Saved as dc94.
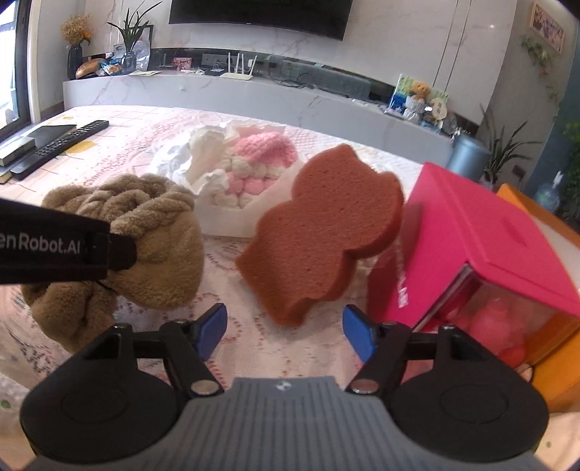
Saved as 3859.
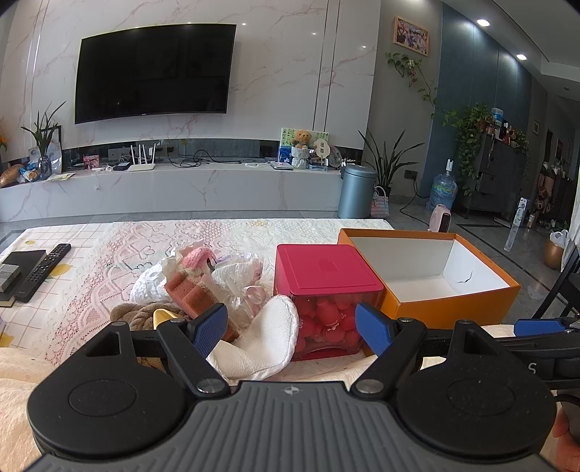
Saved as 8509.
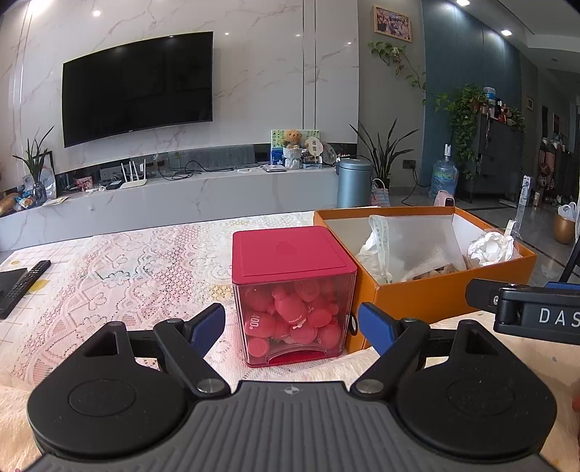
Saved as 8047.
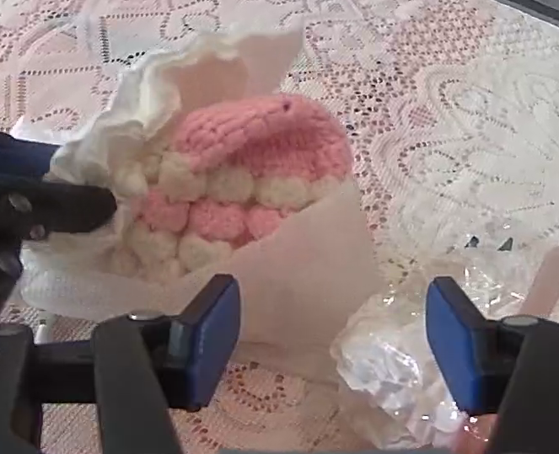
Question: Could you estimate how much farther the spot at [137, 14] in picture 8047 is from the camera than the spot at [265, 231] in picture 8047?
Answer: Roughly 0.187 meters.

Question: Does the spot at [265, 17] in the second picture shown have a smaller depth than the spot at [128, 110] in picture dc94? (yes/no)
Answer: No.

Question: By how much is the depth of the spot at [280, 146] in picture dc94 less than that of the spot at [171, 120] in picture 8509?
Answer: 1.412 meters.

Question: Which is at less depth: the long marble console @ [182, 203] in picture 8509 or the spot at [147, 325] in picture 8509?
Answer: The spot at [147, 325] in picture 8509.

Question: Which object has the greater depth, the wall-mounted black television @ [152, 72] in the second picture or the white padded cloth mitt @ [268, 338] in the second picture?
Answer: The wall-mounted black television.

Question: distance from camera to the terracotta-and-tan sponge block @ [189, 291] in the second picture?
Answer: Roughly 0.290 meters.

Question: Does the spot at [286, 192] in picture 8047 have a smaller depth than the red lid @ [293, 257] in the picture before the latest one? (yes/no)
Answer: Yes.

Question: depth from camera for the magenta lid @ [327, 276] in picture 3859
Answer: Roughly 0.335 meters.

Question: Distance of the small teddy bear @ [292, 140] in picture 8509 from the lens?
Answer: Roughly 1.946 meters.

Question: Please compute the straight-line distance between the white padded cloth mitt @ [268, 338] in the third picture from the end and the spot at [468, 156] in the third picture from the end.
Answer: Roughly 2.990 meters.

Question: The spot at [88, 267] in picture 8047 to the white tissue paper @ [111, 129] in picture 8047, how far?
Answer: Roughly 0.047 meters.

